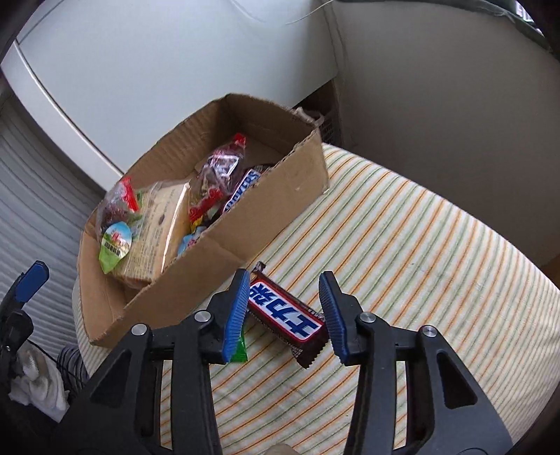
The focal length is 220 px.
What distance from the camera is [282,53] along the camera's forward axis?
37.9 centimetres

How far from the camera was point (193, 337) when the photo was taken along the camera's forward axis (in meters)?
0.063

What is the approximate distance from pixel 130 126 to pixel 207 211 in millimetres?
257

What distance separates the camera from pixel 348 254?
0.489ft

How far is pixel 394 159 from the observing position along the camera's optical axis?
64.8cm

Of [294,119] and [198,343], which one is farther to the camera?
[294,119]

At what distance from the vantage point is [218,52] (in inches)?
11.58

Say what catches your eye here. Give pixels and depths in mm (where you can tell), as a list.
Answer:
- cardboard box (280,196): 140 mm
- small green packet (240,347)
- striped cushion (420,245): 133 mm

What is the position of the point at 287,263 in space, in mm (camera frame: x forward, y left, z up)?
(160, -5, -32)

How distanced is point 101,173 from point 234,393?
14.36 inches

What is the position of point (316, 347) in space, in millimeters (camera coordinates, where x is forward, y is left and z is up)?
(115, -22, -78)

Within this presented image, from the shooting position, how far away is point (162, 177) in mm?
237

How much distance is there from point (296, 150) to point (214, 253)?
3.20 inches

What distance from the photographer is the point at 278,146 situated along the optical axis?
0.669 feet

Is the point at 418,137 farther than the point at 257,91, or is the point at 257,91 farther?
the point at 418,137

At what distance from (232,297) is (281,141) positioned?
150mm

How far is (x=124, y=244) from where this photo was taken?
158 mm

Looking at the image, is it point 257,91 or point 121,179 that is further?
point 257,91
